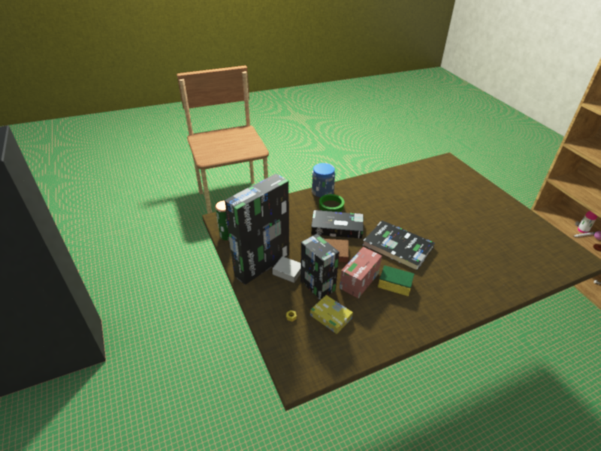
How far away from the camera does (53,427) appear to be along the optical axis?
172.6cm

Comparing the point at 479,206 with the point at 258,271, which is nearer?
the point at 258,271

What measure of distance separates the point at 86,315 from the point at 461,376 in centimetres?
169.4

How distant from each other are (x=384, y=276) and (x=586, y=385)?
1349mm

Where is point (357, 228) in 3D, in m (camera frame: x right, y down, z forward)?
(0.193, 0.009, 1.427)

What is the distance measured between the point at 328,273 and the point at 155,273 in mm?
1525

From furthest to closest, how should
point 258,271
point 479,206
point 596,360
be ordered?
point 596,360 → point 479,206 → point 258,271

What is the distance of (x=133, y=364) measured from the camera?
6.391 feet

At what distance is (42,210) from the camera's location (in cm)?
157.1

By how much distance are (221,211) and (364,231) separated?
49.8 cm

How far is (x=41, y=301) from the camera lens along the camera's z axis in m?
1.617

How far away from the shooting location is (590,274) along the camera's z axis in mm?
1326

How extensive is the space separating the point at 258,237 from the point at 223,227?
220mm

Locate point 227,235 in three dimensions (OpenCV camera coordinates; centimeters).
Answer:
(-24.5, 3.4, 140.5)

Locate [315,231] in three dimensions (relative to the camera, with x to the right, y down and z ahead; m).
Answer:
(0.050, 0.019, 1.441)

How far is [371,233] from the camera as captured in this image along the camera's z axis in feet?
4.685

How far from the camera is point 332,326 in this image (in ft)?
3.726

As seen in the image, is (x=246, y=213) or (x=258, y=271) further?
(x=258, y=271)

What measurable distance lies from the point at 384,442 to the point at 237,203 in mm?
1215

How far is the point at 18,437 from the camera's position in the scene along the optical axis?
1695 mm

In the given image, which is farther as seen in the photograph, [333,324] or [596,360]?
[596,360]

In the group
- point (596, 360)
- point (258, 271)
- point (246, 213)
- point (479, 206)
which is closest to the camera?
point (246, 213)

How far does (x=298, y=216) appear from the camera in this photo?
5.013 feet
